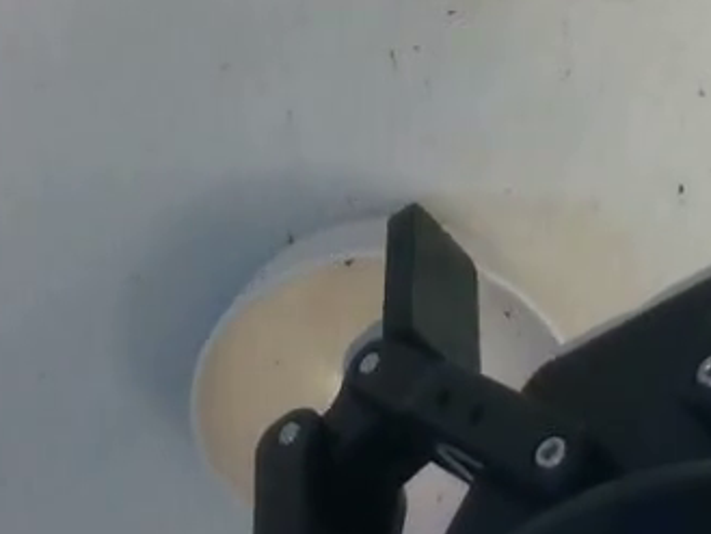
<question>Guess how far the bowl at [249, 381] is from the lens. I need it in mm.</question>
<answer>427 mm</answer>
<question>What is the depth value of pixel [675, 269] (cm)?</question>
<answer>43.2 cm</answer>
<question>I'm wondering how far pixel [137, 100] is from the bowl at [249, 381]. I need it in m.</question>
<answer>0.095 m</answer>
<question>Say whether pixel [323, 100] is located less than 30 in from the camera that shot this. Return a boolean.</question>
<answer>true</answer>
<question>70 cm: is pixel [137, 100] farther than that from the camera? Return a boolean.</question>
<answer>false</answer>
